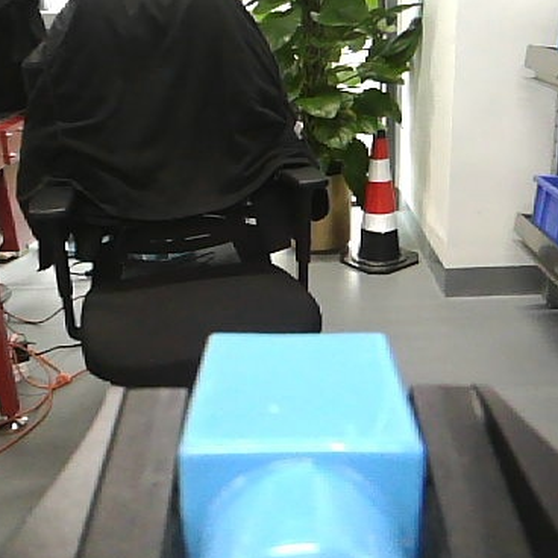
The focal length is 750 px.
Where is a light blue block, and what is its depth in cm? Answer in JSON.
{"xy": [304, 460], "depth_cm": 8.5}
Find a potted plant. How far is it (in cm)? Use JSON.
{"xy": [326, 35], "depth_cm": 264.0}
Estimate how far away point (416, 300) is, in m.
2.508
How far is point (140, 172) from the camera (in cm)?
176.5
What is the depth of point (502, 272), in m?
2.449
